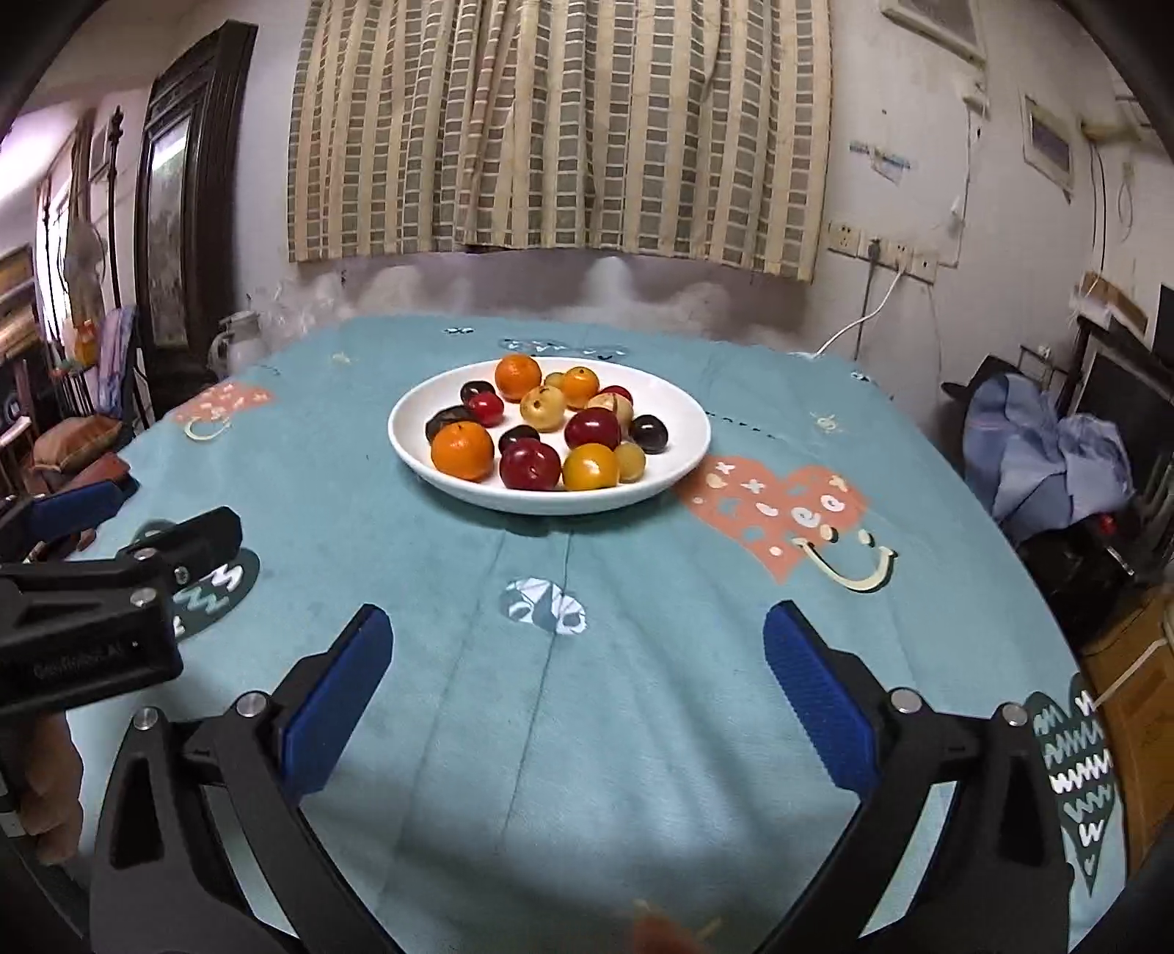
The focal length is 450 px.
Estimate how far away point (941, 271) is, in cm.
83.0
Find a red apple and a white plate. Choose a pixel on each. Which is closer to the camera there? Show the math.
Red apple: pixel (532, 465), depth ≈ 27.8 cm
White plate: pixel (662, 398), depth ≈ 41.2 cm
Compare the depths: 27.8 < 41.2
Closer: red apple
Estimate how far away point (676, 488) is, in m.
0.325
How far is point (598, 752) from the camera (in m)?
0.161
